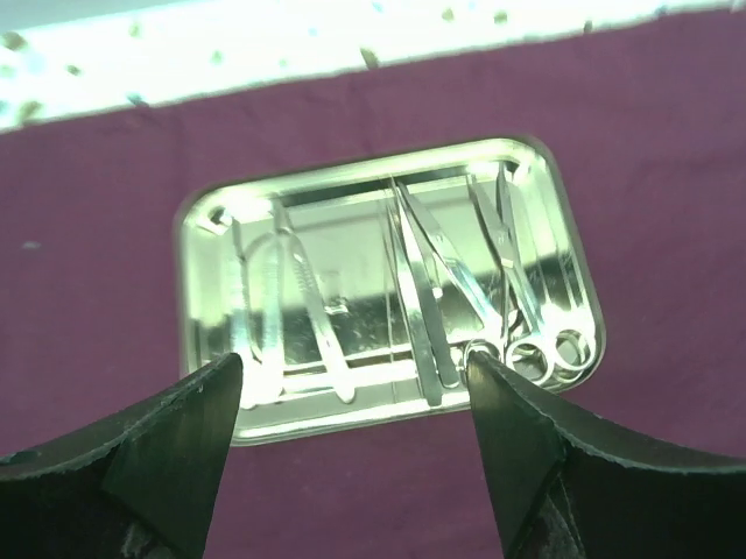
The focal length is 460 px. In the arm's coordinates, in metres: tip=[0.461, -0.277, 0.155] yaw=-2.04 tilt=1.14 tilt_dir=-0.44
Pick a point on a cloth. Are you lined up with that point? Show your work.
Cloth: at (638, 107)
Spot straight below the gripper: (375, 385)
Gap right in the image ≈ 0.178 m
Gap up in the image ≈ 0.183 m
Image right, in the arm's axes = (cos(yaw), sin(yaw)) = (cos(-2.04), sin(-2.04)) = (-0.452, -0.892)
Image up, in the arm's axes = (-sin(yaw), cos(yaw)) = (0.892, -0.452)
Move = gap right · image right + gap up · image up = 0.178 · (-0.452, -0.892) + 0.183 · (0.892, -0.452) = (0.083, -0.241) m
Goal = tip + move = (0.461, -0.277) + (0.083, -0.241) = (0.544, -0.518) m
Length of the move = √(0.083² + (-0.241)²) = 0.255 m
Lined up (within 0.02 m)? 0.255 ≥ 0.02, so no
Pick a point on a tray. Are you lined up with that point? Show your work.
Tray: at (245, 296)
Spot straight below the gripper: (375, 385)
Gap right in the image ≈ -0.082 m
Gap up in the image ≈ 0.055 m
Image right, in the arm's axes = (cos(yaw), sin(yaw)) = (cos(-2.04), sin(-2.04)) = (-0.452, -0.892)
Image up, in the arm's axes = (-sin(yaw), cos(yaw)) = (0.892, -0.452)
Move = gap right · image right + gap up · image up = -0.082 · (-0.452, -0.892) + 0.055 · (0.892, -0.452) = (0.086, 0.048) m
Goal = tip + move = (0.461, -0.277) + (0.086, 0.048) = (0.547, -0.229) m
Length of the move = √(0.086² + 0.048²) = 0.098 m
Lined up (within 0.02 m)? 0.098 ≥ 0.02, so no
